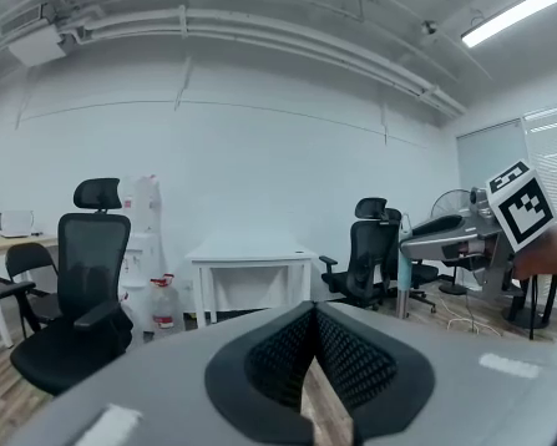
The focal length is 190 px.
> Which of the surface at 299,141 and the surface at 433,213 is the camera farther from?
the surface at 433,213
> What distance is the surface at 428,308 from the camera at? A rough figure will do.
~5ft
> Need depth of the surface at 428,99 from the camera. A rough figure will do.
~5ft
> please estimate depth for the surface at 436,212
A rough figure will do.
~6ft
> The surface at 329,60 — depth? A rough figure will do.
~5ft
> I'd like the distance from the camera to the surface at 309,254. A rough figure will do.
~4ft
